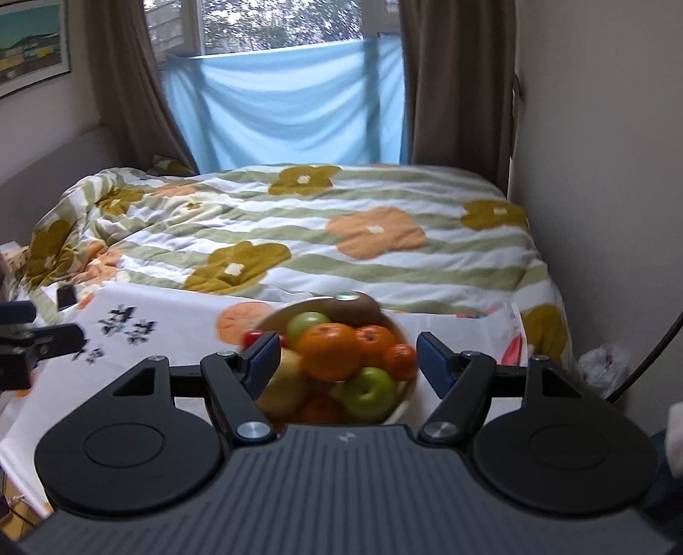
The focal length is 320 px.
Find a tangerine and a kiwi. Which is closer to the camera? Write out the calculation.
Tangerine: at (331, 351), depth ~ 27.2 cm
Kiwi: at (354, 309), depth ~ 34.4 cm
Comparison: 27.2 < 34.4
Closer: tangerine
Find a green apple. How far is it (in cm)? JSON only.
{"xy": [368, 395], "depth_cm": 26.5}
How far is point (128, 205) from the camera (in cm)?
112.3
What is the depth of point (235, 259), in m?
0.850
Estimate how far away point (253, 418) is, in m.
0.062
